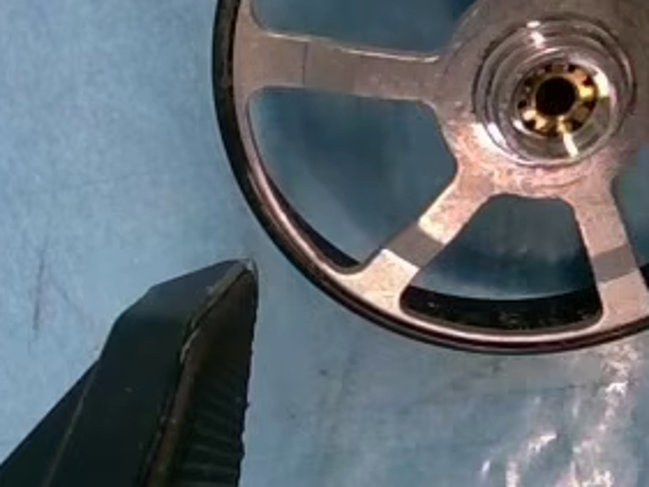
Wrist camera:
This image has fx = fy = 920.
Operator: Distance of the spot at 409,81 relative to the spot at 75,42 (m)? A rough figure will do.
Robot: It's about 0.07 metres.
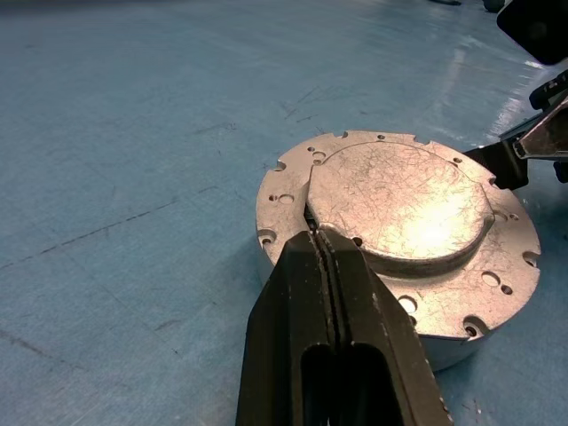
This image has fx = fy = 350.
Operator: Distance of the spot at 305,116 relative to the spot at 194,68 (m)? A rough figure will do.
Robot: It's about 0.12 metres.
